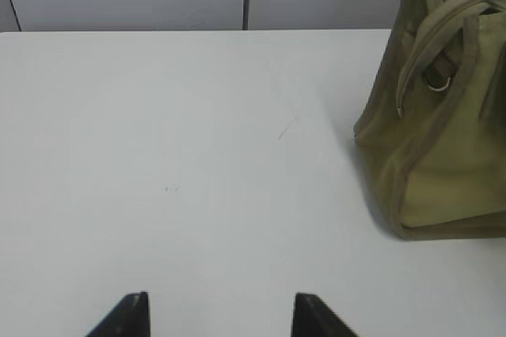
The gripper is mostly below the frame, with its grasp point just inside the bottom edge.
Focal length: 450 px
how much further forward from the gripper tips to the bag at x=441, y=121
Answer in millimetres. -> 239 millimetres
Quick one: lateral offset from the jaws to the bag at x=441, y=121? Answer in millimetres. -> right 167 millimetres
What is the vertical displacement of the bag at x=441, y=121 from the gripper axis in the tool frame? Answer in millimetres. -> up 10 millimetres
